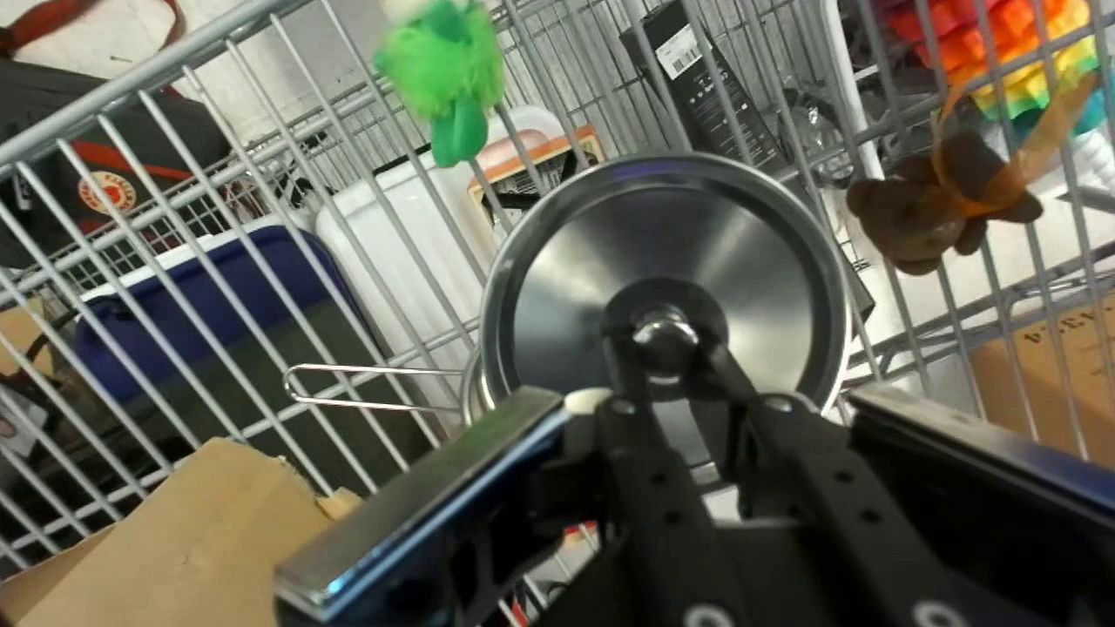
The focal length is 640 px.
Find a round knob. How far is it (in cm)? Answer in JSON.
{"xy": [666, 334], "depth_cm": 17.0}
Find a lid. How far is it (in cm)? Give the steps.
Position in the image: (557, 287)
Opposite edges: (490, 275), (840, 281)
Apparent size = sqrt((840 - 490)^2 + (281 - 275)^2) = 350 px
Real size: about 10.1 cm
Depth = focal length * real size / apparent size = 640 * 10.1 / 350 = 18.5 cm
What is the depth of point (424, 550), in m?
0.089
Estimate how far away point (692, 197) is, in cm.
18.3
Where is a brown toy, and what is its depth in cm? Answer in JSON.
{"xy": [923, 209], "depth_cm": 24.9}
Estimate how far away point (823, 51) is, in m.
0.735
